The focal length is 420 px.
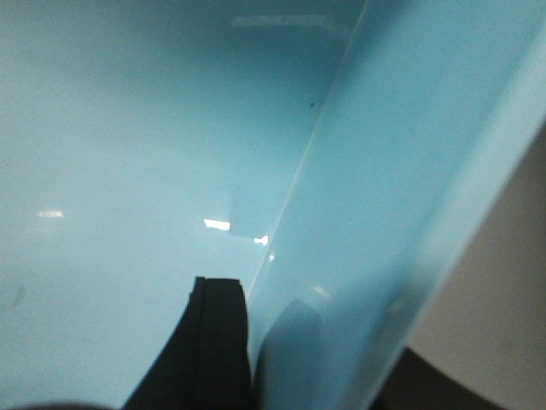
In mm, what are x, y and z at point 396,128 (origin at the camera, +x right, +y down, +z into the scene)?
(23, -11, 79)

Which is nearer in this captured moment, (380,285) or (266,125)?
(380,285)

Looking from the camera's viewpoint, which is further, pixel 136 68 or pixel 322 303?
pixel 136 68

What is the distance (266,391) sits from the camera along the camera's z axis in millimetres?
92

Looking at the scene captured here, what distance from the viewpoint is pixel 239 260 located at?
163 millimetres

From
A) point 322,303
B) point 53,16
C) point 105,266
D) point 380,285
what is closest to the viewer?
point 380,285

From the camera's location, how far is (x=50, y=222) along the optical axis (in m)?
0.154

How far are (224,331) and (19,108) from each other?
0.346 feet

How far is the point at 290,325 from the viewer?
0.098 metres

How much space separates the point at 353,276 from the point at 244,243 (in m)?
0.090

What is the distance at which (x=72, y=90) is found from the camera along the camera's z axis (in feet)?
0.462

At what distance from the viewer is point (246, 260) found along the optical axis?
0.163 m

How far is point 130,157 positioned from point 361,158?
0.088m

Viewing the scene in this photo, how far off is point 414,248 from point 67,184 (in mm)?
128

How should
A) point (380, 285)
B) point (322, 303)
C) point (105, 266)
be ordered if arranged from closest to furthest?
point (380, 285), point (322, 303), point (105, 266)

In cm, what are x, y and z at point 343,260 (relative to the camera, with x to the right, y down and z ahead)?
(1.4, 1.4, 8.1)

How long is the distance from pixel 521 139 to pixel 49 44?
0.133m

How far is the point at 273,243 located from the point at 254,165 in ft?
0.098

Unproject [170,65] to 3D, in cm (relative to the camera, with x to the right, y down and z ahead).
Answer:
(-3.4, -4.1, 14.0)

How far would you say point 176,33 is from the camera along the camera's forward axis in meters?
0.134

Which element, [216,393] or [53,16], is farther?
[53,16]

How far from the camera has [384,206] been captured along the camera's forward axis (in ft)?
0.236

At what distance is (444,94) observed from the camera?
6.5cm
